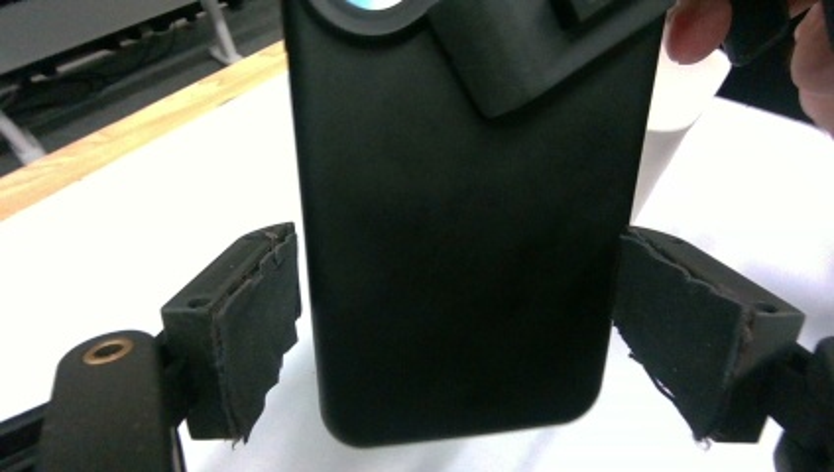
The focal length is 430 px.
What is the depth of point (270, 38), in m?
1.87
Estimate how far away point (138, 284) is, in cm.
27.0
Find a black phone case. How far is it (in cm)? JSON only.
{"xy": [471, 142], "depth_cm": 8.7}
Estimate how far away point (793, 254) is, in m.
0.26
